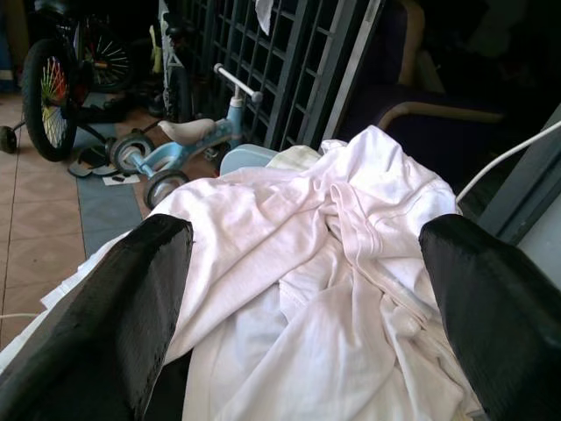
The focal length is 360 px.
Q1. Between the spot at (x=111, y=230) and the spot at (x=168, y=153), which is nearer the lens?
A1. spot at (x=111, y=230)

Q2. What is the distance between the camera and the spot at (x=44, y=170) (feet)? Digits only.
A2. 4.2

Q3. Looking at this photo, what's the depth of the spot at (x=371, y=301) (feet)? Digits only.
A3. 0.8

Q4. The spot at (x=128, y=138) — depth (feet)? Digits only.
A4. 4.3

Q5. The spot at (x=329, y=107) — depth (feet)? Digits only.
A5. 4.1

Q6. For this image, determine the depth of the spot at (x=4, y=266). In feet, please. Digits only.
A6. 3.1

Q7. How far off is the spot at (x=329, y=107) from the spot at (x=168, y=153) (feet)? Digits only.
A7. 2.0

